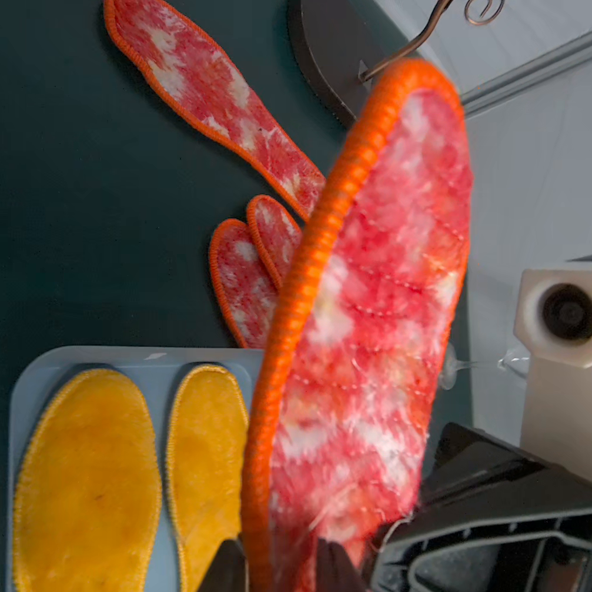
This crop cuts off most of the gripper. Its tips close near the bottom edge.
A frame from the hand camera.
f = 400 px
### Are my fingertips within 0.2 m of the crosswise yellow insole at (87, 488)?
yep

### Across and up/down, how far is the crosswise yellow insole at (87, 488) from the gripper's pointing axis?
left 0.110 m and down 0.082 m

